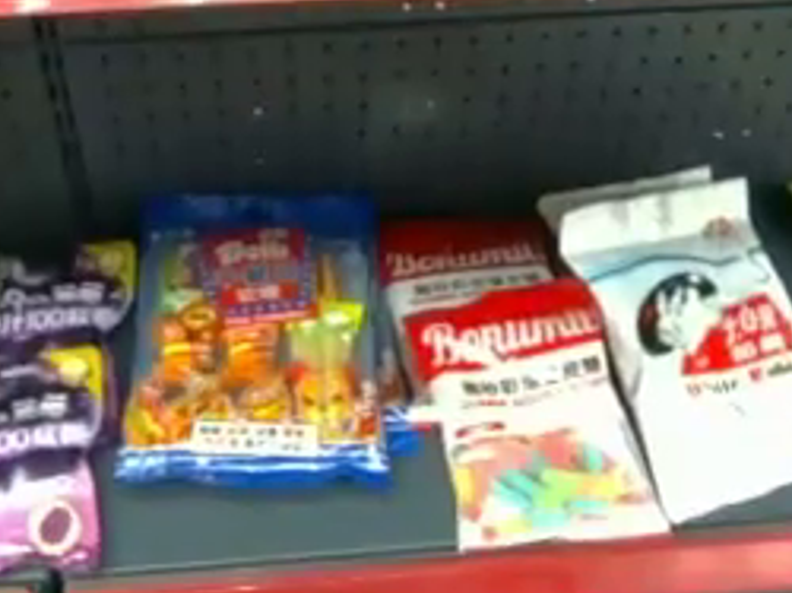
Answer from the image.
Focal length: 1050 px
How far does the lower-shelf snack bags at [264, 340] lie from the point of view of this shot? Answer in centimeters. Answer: ~67.4 cm
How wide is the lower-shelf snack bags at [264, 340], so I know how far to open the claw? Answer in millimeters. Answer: ~155 mm
